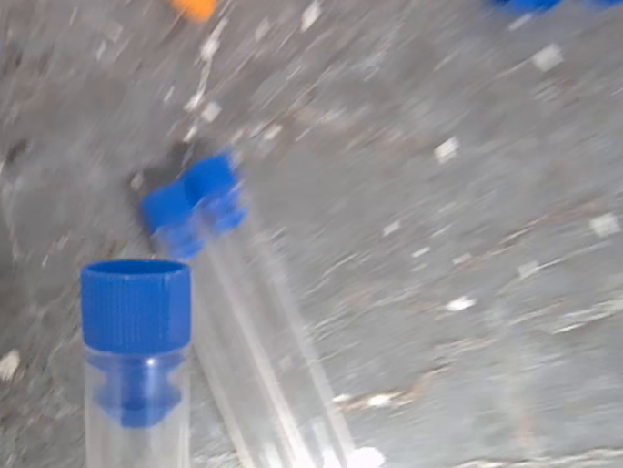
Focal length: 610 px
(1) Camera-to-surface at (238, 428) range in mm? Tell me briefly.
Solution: Close to 188 mm.
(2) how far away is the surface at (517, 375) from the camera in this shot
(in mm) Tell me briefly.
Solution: Close to 223 mm.
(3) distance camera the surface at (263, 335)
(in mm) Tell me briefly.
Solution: Roughly 194 mm from the viewpoint.
